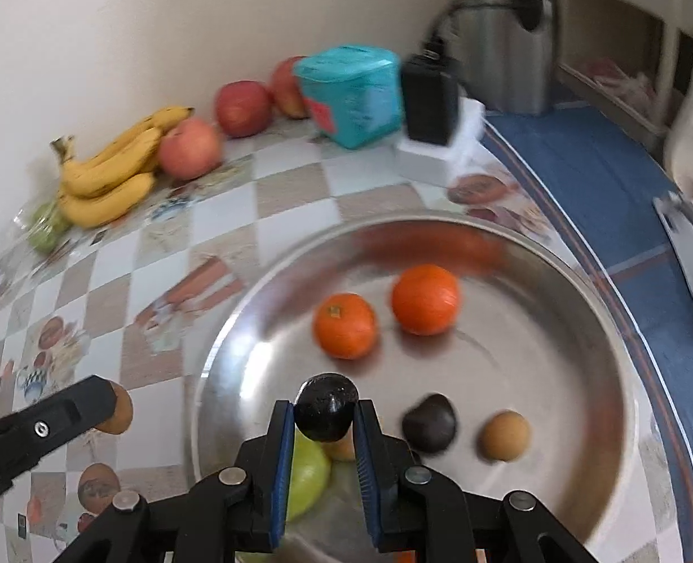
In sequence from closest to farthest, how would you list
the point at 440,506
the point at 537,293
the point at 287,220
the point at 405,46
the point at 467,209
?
the point at 440,506 → the point at 537,293 → the point at 467,209 → the point at 287,220 → the point at 405,46

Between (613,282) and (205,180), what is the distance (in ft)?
1.30

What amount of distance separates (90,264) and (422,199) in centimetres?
36.0

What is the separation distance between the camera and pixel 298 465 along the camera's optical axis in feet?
0.47

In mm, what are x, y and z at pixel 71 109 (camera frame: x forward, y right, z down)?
(351, -400, -279)

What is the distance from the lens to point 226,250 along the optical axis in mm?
275

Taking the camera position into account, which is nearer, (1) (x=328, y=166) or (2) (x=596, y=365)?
(2) (x=596, y=365)

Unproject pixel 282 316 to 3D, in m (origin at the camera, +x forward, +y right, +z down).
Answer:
(0.214, -0.040, 0.022)

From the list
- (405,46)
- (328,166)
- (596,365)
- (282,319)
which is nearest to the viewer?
(596,365)

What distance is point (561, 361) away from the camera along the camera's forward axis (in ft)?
0.55

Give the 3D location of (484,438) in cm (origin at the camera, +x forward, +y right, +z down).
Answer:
(14.8, 7.0, 7.5)

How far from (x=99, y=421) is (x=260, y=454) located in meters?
0.07

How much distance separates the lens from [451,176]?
26.7 cm

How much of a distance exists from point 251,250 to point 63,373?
0.23 m

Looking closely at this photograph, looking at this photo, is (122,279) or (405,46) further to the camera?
(405,46)

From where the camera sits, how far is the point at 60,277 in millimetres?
326

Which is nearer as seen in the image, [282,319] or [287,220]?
[282,319]

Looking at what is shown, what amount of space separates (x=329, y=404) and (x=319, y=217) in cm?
18.7

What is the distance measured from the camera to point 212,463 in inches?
6.06

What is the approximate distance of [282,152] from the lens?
0.35 m

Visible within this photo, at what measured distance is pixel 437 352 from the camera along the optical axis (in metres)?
0.19

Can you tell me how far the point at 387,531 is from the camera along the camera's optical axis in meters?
0.06

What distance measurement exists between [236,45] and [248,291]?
379mm
